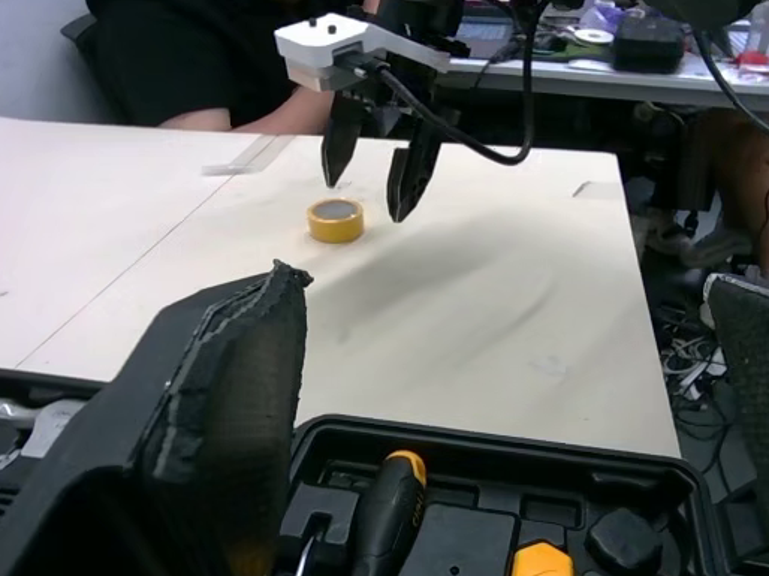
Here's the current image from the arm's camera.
Does moving the tool case near [195, 554] to where the yellow tape roll is mean moving it farther from the camera or closer to the camera? Farther
Toward the tool case near [195, 554], does the yellow tape roll need to move up or down in the image? Down
The yellow tape roll narrower than 0.02 m? No
Is it left or right that the tool case near [195, 554] needs to move in order to be horizontally centred in the image? Right
